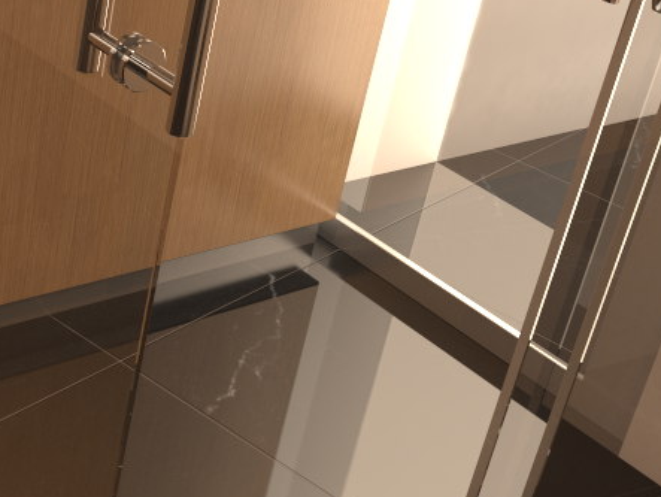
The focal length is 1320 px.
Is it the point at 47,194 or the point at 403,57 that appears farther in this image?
the point at 403,57

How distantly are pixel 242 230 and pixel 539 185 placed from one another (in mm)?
740

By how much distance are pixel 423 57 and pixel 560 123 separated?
1.41ft

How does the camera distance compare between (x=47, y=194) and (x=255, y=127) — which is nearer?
(x=47, y=194)

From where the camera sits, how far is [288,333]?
127 inches

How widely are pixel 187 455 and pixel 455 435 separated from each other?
64 centimetres

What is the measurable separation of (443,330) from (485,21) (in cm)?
79

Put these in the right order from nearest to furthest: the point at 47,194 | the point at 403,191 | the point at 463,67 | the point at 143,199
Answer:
the point at 47,194, the point at 143,199, the point at 463,67, the point at 403,191

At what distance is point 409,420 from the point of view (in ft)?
9.90

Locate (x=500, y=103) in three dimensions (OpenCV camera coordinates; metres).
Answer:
(0.41, -0.35, 3.20)

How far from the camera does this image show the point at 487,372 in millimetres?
3276

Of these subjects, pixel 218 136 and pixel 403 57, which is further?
pixel 403 57

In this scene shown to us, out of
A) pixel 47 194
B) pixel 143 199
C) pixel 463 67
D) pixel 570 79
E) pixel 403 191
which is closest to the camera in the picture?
pixel 47 194

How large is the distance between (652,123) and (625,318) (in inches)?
13.1

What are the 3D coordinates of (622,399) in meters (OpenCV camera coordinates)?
(0.47, 0.24, 2.20)

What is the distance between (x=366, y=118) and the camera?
11.5 ft

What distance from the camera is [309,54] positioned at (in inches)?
126

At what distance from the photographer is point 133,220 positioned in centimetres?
123

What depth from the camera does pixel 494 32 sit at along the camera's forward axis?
3171 mm

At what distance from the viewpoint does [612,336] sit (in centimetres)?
205

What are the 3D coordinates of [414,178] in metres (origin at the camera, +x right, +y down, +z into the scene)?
(0.21, -0.18, 3.44)

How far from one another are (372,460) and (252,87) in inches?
35.7

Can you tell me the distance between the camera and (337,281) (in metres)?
3.51
